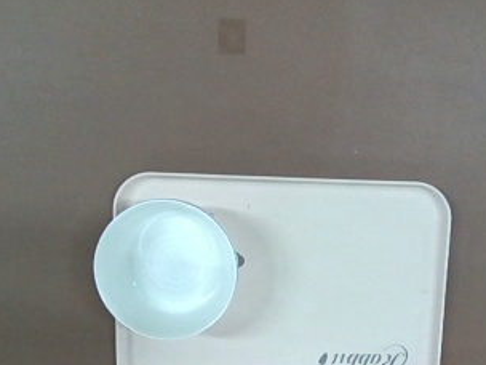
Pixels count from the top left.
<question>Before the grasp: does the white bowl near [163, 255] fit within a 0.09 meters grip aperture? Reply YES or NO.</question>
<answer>NO.</answer>
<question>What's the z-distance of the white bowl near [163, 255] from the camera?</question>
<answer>21.9 inches.</answer>
